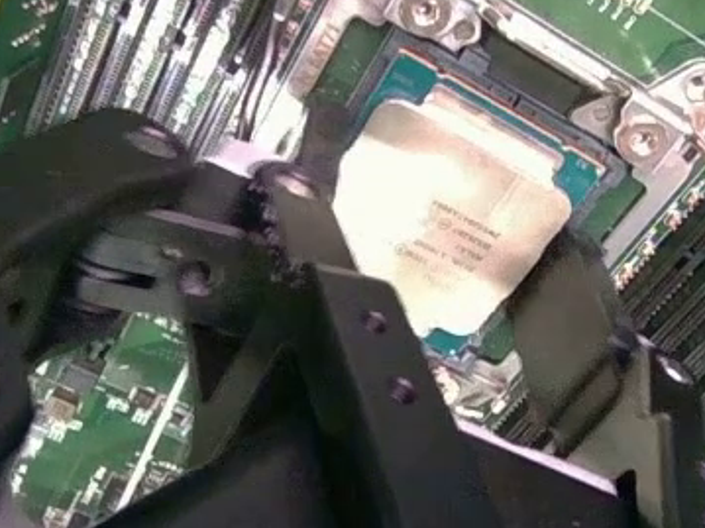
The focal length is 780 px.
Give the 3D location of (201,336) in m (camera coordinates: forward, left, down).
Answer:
(0.110, 0.021, 0.010)

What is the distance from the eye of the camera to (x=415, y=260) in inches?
6.04

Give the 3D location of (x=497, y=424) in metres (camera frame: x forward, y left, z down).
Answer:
(0.187, -0.035, 0.039)

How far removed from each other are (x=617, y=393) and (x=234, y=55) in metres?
0.088

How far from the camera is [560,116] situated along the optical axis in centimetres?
14.3

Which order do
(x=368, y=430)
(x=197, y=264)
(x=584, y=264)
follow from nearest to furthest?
(x=368, y=430), (x=197, y=264), (x=584, y=264)

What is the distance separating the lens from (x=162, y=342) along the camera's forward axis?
18.1 cm

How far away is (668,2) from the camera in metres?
0.132

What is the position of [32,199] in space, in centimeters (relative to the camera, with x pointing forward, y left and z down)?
(8.6, 3.5, -0.7)

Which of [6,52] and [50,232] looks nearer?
[50,232]

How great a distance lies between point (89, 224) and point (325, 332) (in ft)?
0.101

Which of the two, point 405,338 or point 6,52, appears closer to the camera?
point 405,338

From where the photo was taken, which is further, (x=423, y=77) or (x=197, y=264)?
(x=423, y=77)

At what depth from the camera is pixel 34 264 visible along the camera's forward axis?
0.084 metres

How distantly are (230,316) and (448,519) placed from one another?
0.050 metres

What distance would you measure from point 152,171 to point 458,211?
0.065m

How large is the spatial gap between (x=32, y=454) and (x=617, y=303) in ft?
0.503

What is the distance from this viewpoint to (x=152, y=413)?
0.194 metres

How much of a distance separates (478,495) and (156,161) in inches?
2.36

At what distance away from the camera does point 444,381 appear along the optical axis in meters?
0.173

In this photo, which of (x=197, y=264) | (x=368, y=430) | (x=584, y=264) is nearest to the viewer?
(x=368, y=430)

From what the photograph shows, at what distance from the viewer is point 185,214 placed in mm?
105

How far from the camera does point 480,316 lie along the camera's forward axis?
160mm
